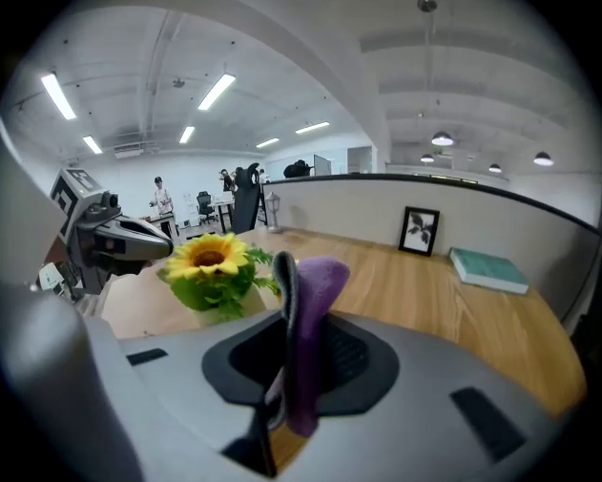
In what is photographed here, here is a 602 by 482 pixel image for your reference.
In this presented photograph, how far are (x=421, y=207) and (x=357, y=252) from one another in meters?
0.26

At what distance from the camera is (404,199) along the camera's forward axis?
403 mm

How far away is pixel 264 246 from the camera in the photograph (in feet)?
1.72

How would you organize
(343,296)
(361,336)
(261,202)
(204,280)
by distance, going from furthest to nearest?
(261,202) → (343,296) → (204,280) → (361,336)

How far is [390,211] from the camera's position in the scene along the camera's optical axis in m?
0.44

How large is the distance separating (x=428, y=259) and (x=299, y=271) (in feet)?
1.60

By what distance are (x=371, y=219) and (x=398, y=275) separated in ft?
0.81

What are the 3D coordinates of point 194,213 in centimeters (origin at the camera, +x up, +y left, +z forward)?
(86.8, 342.6, 394.9)

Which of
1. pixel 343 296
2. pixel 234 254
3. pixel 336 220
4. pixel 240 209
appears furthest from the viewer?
pixel 240 209

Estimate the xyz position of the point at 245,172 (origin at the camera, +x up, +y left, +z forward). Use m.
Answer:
(0.452, 0.367, 0.859)

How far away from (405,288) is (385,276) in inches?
2.29

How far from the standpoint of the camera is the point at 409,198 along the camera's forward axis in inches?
15.40

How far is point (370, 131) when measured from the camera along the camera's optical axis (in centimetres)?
243.7

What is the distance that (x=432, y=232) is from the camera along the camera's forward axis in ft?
1.17

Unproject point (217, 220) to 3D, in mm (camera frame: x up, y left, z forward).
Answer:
(640, 2696, 4270)

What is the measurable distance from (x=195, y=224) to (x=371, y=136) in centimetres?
553.4

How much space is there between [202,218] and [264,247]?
4.78 m

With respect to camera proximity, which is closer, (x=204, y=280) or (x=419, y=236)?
(x=204, y=280)

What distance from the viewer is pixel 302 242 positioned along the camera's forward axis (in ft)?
1.79

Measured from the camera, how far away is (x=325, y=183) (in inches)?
21.95

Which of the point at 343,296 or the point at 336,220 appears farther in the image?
the point at 336,220

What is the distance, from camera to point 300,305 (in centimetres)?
8.7

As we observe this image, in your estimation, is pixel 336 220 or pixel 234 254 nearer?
pixel 234 254
